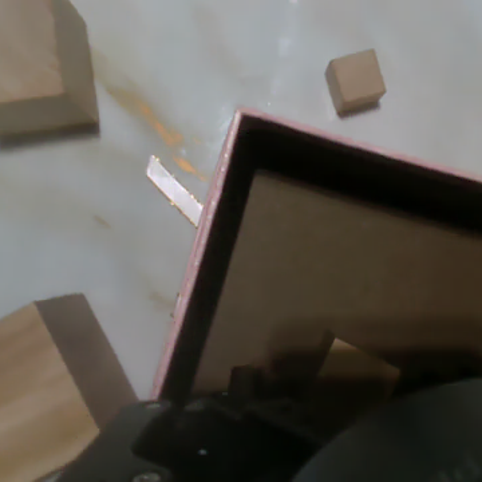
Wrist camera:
If the picture were rotated 90 degrees clockwise, would the much tinier wooden cube seen at (354, 78) appear above or below the small wooden cube seen at (12, 399)? Answer: below
Which direction, left or right, is a sideways-moving arm going if it passes over the small wooden cube seen at (12, 399) before the much tinier wooden cube seen at (354, 78)? Answer: right
